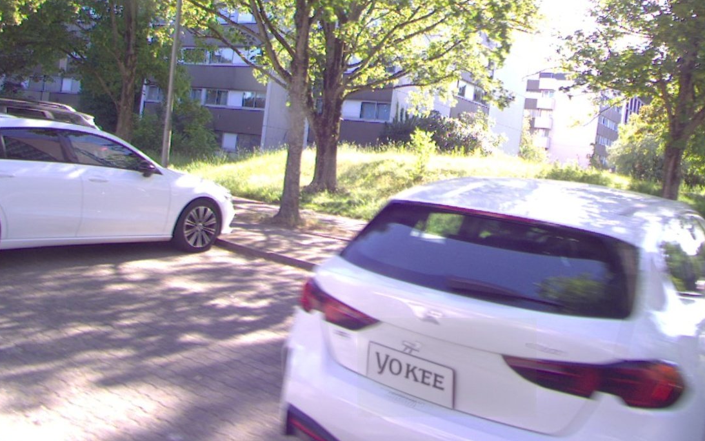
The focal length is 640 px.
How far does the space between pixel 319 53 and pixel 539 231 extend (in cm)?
1802

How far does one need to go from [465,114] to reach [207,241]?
35039 millimetres

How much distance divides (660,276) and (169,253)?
6758mm

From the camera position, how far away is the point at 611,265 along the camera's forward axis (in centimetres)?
227

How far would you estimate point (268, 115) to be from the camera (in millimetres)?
43549

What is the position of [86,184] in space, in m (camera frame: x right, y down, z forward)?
(-2.77, -0.38, 7.02)

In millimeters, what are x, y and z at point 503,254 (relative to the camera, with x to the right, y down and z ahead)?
(599, 126, 2477)

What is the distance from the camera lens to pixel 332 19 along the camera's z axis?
10283 mm

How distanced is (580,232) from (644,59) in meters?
11.2

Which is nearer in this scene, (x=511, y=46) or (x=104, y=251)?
(x=104, y=251)

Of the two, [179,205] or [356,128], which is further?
[356,128]

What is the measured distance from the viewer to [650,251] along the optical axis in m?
2.37

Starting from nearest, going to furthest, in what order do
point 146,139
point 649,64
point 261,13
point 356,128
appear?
1. point 649,64
2. point 261,13
3. point 146,139
4. point 356,128

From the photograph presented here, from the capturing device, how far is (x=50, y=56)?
934 inches

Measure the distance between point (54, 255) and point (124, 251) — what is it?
32.1 inches

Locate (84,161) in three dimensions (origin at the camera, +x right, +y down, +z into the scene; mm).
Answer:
(-2765, -608, 6935)

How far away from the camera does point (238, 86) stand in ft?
149

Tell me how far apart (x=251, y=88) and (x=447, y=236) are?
43503 millimetres

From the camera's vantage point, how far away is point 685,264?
271 cm

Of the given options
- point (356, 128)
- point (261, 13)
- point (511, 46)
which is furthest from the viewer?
point (356, 128)

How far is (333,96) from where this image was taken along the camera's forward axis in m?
17.1

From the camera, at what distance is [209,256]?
824 cm

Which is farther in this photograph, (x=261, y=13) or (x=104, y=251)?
(x=261, y=13)
